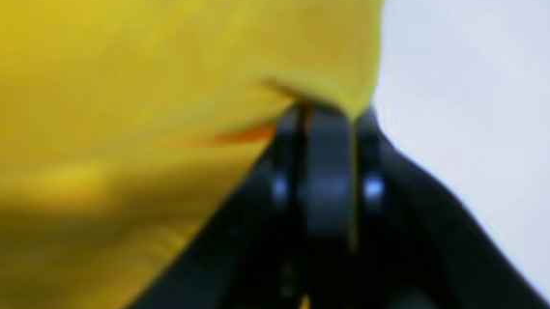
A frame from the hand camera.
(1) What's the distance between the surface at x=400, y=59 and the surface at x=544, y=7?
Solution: 0.098 metres
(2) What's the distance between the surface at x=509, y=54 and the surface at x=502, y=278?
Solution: 0.287 metres
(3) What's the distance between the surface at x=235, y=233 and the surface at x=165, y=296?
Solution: 0.016 metres
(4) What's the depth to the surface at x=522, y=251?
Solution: 0.307 metres
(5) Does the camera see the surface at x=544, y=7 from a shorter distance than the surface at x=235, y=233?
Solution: no
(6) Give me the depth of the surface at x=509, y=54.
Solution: 0.319 metres
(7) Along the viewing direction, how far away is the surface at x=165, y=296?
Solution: 0.070 metres
